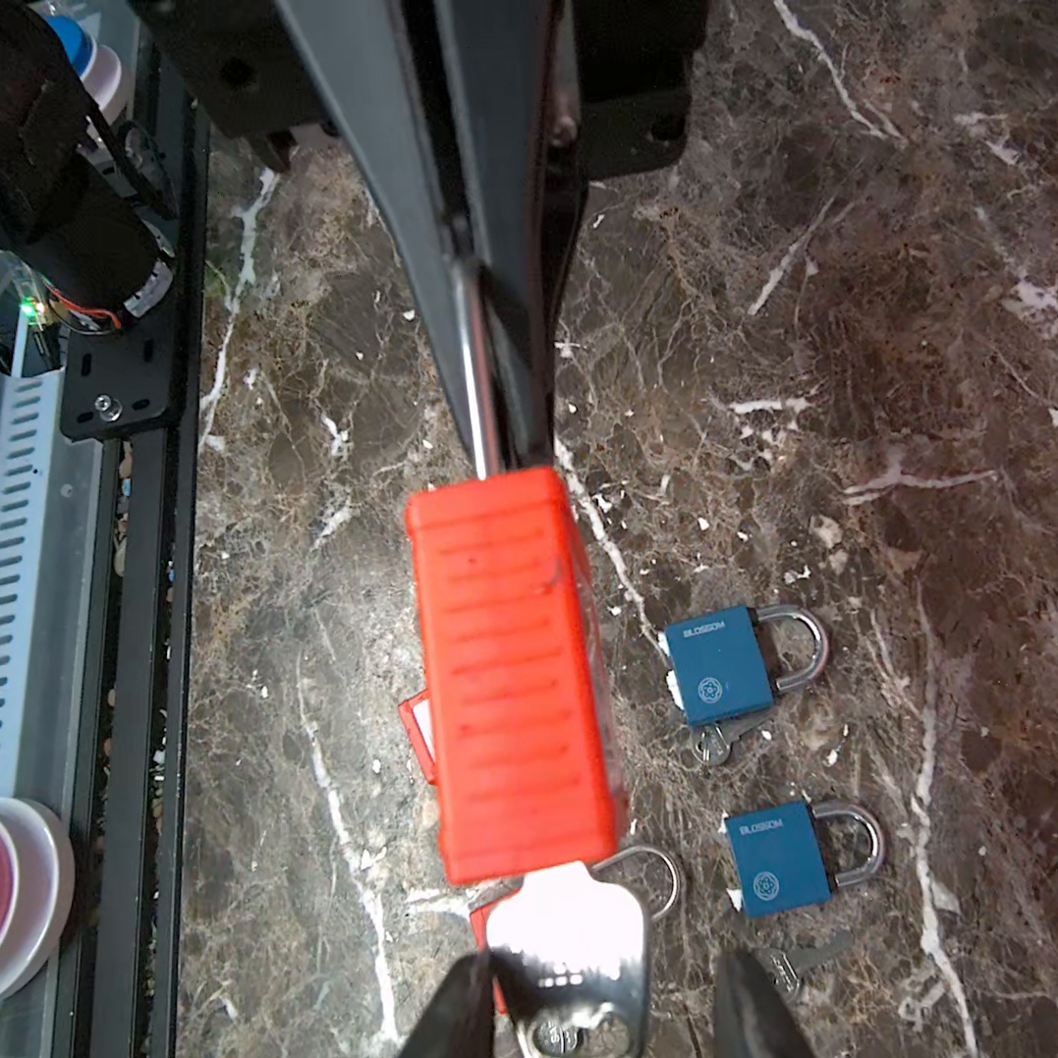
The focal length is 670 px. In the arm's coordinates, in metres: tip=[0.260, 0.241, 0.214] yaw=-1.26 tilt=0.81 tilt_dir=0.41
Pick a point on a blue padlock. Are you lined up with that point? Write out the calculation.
Blue padlock: pixel (786, 881)
Where the gripper would land if lowered straight down: (590, 985)
Gap right in the image ≈ 0.059 m
Gap up in the image ≈ 0.006 m
Image right, in the arm's axes = (cos(yaw), sin(yaw)) = (cos(-1.26), sin(-1.26)) = (0.306, -0.952)
Image up, in the arm's axes = (-sin(yaw), cos(yaw)) = (0.952, 0.306)
Move = gap right * image right + gap up * image up = 0.059 * (0.306, -0.952) + 0.006 * (0.952, 0.306) = (0.024, -0.054) m
New position = tip + move = (0.260, 0.241) + (0.024, -0.054) = (0.284, 0.187) m
Length of the move = sqrt(0.024^2 + (-0.054)^2) = 0.059 m
Lined up (within 0.02 m)? 0.059 >= 0.02, so no
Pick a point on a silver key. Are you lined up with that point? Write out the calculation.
Silver key: pixel (812, 960)
Where the gripper would land if lowered straight down: (590, 985)
Gap right in the image ≈ 0.069 m
Gap up in the image ≈ -0.022 m (measured parallel to the ground, though from here the point appears above the landing spot)
Image right, in the arm's axes = (cos(yaw), sin(yaw)) = (cos(-1.26), sin(-1.26)) = (0.306, -0.952)
Image up, in the arm's axes = (-sin(yaw), cos(yaw)) = (0.952, 0.306)
Move = gap right * image right + gap up * image up = 0.069 * (0.306, -0.952) + (-0.022) * (0.952, 0.306) = (0.000, -0.072) m
New position = tip + move = (0.260, 0.241) + (0.000, -0.072) = (0.260, 0.169) m
Length of the move = sqrt(0.000^2 + (-0.072)^2) = 0.072 m
Lined up (within 0.02 m)? 0.072 >= 0.02, so no
